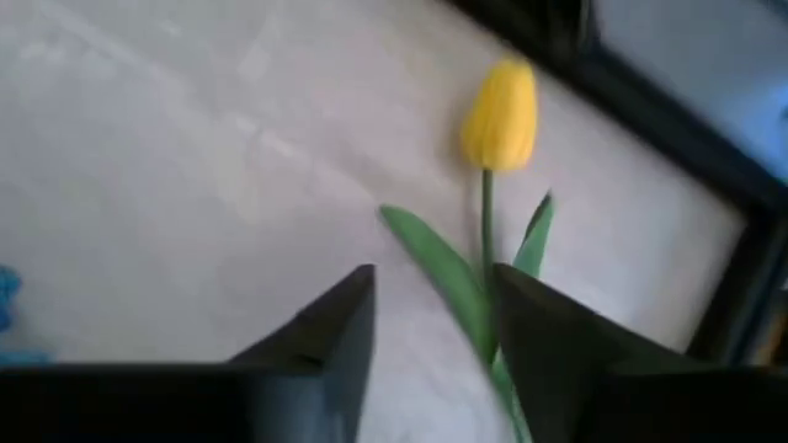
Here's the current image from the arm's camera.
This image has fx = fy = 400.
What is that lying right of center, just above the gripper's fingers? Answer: A yellow tulip.
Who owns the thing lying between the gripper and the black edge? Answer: I can't tell from the photo who owns it.
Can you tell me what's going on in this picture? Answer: A yellow tulip with green leaves lies on a pale surface, with dark gripper fingers reaching in from the bottom and a black edge running along the right.
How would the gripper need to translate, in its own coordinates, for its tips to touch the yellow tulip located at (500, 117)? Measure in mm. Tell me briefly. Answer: Head 42 mm right, 35 mm up and 106 mm forward.
